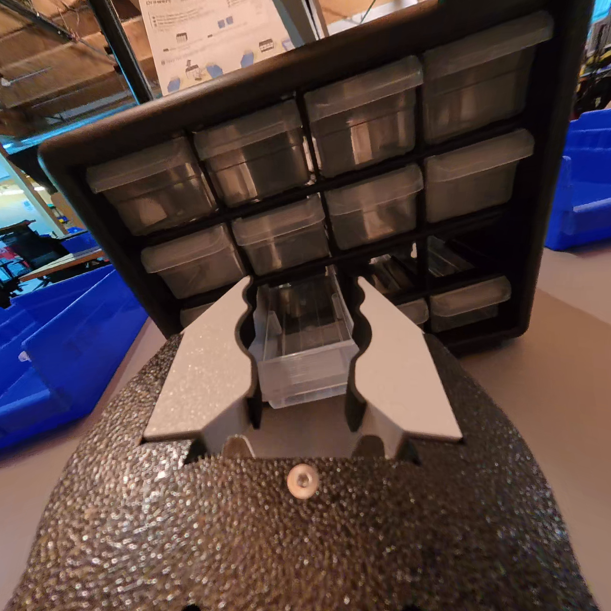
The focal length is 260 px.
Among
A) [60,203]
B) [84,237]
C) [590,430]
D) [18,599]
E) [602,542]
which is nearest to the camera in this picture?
[18,599]

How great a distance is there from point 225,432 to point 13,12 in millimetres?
6382

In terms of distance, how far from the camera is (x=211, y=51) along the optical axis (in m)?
0.44

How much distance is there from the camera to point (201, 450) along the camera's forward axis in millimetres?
62

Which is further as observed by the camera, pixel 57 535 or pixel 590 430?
pixel 590 430

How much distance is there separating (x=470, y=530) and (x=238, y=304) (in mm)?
94

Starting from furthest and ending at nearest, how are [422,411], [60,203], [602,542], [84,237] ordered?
[84,237] > [60,203] > [602,542] > [422,411]

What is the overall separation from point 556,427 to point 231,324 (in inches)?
7.75

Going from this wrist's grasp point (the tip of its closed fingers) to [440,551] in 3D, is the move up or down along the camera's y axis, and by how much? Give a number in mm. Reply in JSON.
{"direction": "down", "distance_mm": 54}

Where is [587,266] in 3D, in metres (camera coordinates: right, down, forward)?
(0.287, -0.040, 0.261)

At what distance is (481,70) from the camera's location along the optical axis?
126 millimetres

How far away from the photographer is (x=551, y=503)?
50 mm

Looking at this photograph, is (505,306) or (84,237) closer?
(505,306)

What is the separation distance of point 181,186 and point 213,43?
0.49 metres

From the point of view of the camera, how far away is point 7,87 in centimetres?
440.1

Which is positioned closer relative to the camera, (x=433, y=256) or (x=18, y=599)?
(x=18, y=599)

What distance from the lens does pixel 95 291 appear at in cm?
34.7

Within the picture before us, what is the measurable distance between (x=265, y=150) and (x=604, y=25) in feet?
14.96

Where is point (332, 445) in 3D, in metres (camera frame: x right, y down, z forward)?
(0.019, 0.099, 0.181)

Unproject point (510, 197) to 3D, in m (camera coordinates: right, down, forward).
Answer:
(0.129, -0.068, 0.162)

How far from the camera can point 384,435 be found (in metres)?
0.07

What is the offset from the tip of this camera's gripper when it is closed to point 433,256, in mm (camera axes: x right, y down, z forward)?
(116, -30, 79)

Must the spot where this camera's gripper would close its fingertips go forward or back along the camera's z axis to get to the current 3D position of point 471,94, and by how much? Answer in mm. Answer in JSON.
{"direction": "back", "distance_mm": 21}

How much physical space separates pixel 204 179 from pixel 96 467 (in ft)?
0.45

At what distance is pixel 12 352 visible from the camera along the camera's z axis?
1.342 ft

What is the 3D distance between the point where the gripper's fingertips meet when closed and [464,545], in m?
0.13

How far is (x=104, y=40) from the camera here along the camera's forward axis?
4.09 meters
